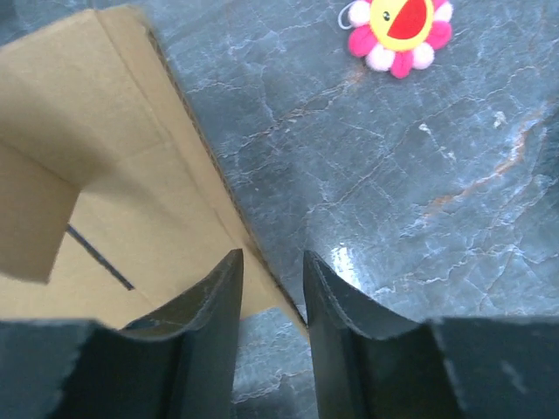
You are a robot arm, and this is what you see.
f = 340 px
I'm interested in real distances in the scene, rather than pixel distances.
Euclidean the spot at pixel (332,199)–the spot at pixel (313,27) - 0.12 m
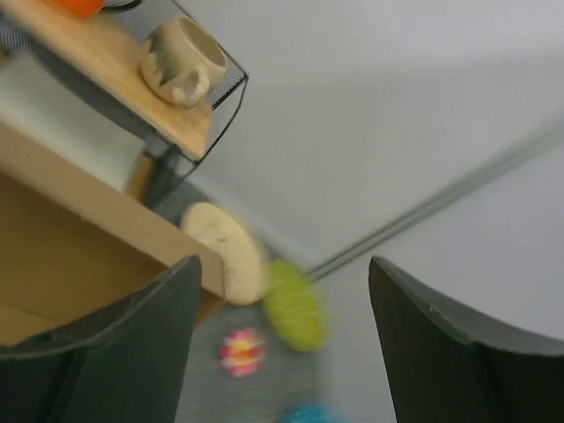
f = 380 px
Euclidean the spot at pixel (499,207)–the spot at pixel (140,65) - 0.70 m
